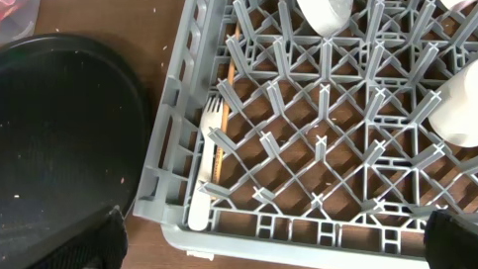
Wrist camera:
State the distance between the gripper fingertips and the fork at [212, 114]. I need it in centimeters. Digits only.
31.3

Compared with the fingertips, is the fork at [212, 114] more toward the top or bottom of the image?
top

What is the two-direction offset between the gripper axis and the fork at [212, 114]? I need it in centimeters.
8.1 left, 10.1 down

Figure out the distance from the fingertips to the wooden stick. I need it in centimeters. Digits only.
34.0

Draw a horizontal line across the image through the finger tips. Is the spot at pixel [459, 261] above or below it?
below

